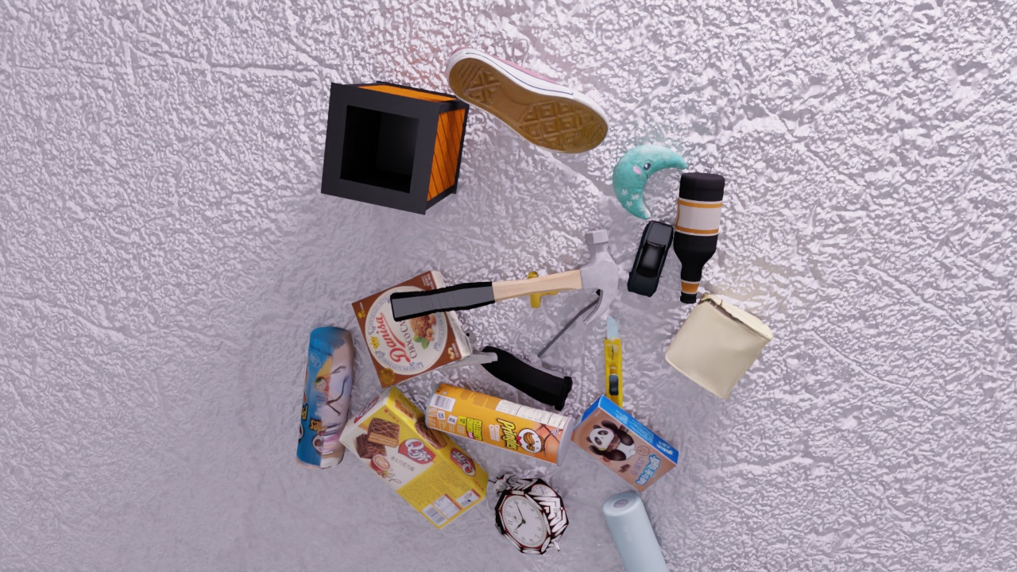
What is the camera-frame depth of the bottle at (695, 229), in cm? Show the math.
Opposite edges: (703, 173), (687, 303)
Real size across the view ≈ 18.2 cm
Apparent size = √((703 - 687)² + (303 - 173)²) = 131 px
Focal length ≈ 730 px
Distance from the camera = focal length · real size / apparent size = 730 · 18.2 / 131 = 101.4 cm
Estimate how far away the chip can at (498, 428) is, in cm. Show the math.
Opposite edges: (428, 402), (568, 440)
Real size across the view ≈ 22.3 cm
Apparent size = √((568 - 428)² + (440 - 402)²) = 145 px
Distance from the camera = focal length · real size / apparent size = 730 · 22.3 / 145 = 112.3 cm
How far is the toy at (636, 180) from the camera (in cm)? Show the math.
Opposite edges: (668, 148), (624, 208)
Real size across the view ≈ 10.4 cm
Apparent size = √((668 - 624)² + (208 - 148)²) = 74 px
Distance from the camera = focal length · real size / apparent size = 730 · 10.4 / 74 = 102.6 cm
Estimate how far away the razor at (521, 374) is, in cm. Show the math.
Opposite edges: (482, 349), (572, 386)
Real size across the view ≈ 15.0 cm
Apparent size = √((572 - 482)² + (386 - 349)²) = 97 px
Distance from the camera = focal length · real size / apparent size = 730 · 15.0 / 97 = 112.9 cm
